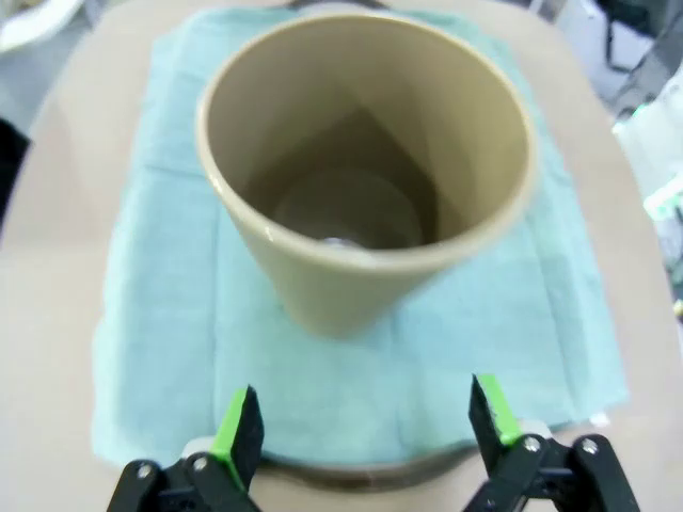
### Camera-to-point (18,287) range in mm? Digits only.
217

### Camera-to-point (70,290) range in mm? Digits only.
223

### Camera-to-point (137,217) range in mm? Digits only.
222

